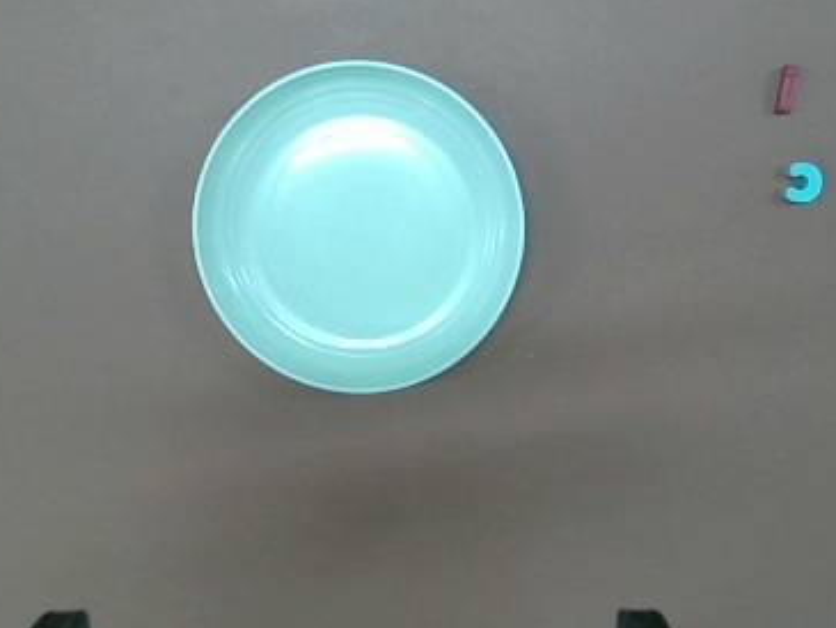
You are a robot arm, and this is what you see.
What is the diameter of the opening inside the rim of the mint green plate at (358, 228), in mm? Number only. 186
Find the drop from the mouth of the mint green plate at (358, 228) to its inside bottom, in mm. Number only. 20
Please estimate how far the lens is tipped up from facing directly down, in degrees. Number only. 9
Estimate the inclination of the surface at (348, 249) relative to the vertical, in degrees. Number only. 89
